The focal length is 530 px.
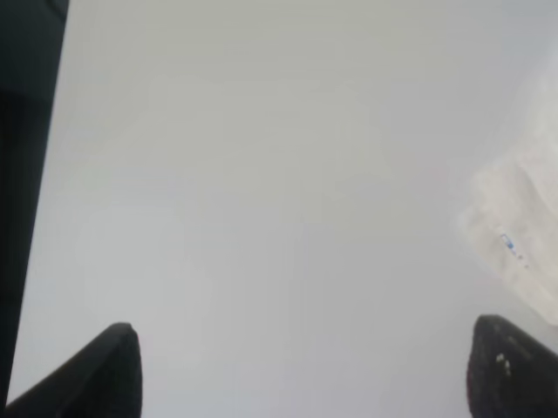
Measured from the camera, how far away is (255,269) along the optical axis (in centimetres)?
40.3

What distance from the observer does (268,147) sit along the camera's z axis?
16.96 inches

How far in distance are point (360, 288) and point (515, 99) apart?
19.3 centimetres

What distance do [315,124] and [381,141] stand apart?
0.055 metres

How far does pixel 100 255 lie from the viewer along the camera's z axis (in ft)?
1.377

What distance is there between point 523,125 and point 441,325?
168mm

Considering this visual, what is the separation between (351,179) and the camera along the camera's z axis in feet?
1.363

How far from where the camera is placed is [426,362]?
37.1cm

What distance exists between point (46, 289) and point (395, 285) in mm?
268

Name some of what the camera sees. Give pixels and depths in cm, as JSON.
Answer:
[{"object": "small blue-printed label", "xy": [511, 246], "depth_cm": 38.5}]

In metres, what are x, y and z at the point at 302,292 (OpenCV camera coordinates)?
(0.018, 0.064, 0.394)

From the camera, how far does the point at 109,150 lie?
0.445m

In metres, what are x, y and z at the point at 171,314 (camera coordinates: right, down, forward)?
(-0.080, 0.082, 0.400)

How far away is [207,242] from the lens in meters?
0.413

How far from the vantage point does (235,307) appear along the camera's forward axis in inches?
15.61
